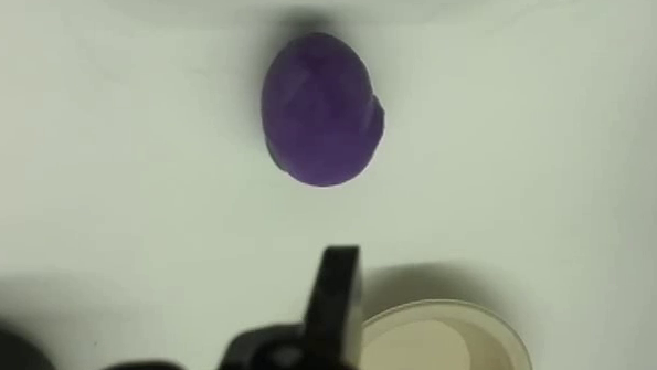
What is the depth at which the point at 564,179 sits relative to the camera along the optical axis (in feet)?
1.772

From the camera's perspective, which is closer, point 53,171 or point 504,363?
point 53,171

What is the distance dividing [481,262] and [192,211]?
0.198 m

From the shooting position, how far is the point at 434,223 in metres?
0.539

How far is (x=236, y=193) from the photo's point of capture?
0.513 m

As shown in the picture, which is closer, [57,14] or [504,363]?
[57,14]

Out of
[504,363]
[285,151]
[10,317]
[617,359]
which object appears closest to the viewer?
[285,151]

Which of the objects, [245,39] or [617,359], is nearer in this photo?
[245,39]

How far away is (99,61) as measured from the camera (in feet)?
1.539

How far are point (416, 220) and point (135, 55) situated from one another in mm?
204

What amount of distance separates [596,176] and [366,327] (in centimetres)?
18.8

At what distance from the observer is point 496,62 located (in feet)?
1.642

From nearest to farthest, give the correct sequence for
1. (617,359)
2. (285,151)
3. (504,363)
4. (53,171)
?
1. (285,151)
2. (53,171)
3. (504,363)
4. (617,359)

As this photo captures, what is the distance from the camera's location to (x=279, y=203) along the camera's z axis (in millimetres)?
519

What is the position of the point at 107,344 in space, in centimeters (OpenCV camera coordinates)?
(-14.0, 10.2, 54.2)

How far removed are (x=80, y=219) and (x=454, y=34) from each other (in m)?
0.252

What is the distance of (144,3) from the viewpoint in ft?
1.506

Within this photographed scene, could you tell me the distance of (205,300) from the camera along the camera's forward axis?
539mm

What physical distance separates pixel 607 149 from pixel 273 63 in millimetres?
237

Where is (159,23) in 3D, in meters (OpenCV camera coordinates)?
(-0.093, -0.090, 0.465)

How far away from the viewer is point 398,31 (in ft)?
1.590

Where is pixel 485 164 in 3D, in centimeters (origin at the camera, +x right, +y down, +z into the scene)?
(10.4, -1.4, 52.8)

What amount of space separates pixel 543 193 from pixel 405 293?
0.117m
